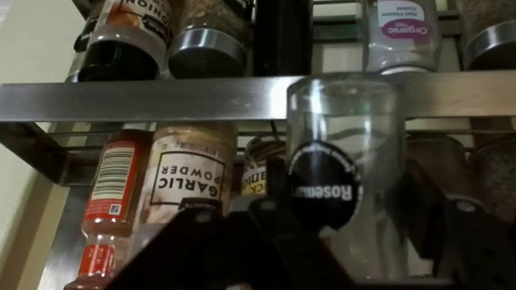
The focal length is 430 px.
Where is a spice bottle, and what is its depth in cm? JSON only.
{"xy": [209, 45], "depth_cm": 22.8}
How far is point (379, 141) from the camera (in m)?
0.147
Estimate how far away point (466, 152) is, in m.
0.232
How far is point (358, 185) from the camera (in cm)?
14.4
